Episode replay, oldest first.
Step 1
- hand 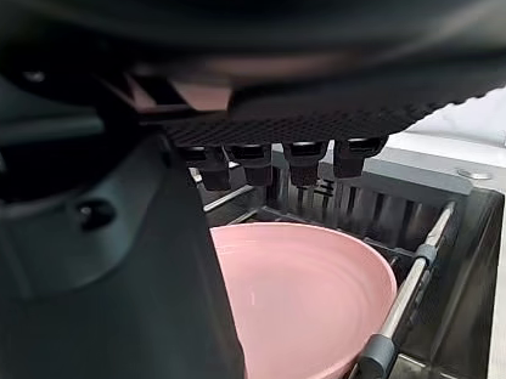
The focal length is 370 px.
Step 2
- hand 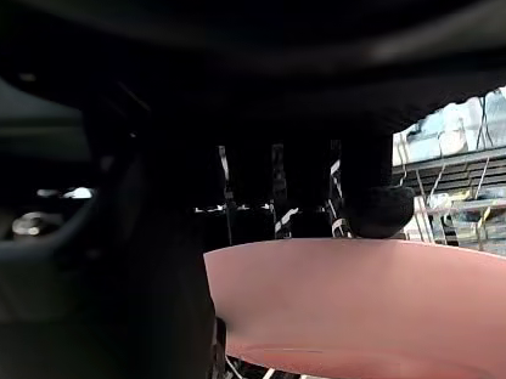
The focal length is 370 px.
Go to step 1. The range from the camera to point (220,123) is 70 millimetres.
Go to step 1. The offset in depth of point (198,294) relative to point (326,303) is -166 millimetres.
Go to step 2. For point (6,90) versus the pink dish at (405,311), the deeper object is the pink dish at (405,311).
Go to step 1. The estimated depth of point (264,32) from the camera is 48 millimetres.
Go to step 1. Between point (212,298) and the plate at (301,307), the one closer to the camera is point (212,298).
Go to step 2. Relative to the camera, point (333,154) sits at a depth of 96 millimetres.
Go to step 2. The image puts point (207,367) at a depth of 68 millimetres.
